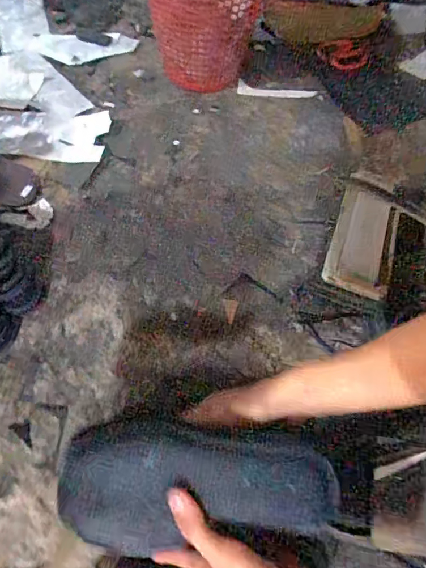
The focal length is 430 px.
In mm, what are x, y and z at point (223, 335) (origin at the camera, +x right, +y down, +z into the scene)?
(13, 71, 641)

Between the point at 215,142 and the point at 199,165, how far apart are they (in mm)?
66

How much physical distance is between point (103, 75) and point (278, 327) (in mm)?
674

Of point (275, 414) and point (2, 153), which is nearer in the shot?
point (275, 414)

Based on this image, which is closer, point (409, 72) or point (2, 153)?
point (2, 153)

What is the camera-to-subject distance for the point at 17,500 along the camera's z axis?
523 millimetres

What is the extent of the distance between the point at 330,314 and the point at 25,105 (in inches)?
28.70

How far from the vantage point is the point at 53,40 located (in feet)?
3.217

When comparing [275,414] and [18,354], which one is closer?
[275,414]

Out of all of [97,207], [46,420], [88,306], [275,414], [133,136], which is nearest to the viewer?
[275,414]

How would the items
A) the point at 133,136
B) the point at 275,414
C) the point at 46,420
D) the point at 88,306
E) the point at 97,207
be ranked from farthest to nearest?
the point at 133,136, the point at 97,207, the point at 88,306, the point at 46,420, the point at 275,414

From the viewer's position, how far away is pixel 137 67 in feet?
2.977

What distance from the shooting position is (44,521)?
0.519 metres

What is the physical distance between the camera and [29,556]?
0.504m

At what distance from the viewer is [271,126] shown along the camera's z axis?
843 millimetres

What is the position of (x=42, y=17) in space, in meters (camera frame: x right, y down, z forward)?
(-0.445, -0.697, 1.021)

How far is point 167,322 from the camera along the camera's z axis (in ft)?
2.107

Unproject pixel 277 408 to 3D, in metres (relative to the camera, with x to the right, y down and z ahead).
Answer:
(0.060, 0.118, 0.449)

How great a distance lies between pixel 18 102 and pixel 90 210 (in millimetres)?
338

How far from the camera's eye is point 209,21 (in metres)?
0.758

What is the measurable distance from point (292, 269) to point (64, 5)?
957 mm

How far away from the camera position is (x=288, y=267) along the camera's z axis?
696 millimetres

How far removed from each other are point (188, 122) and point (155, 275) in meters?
0.355
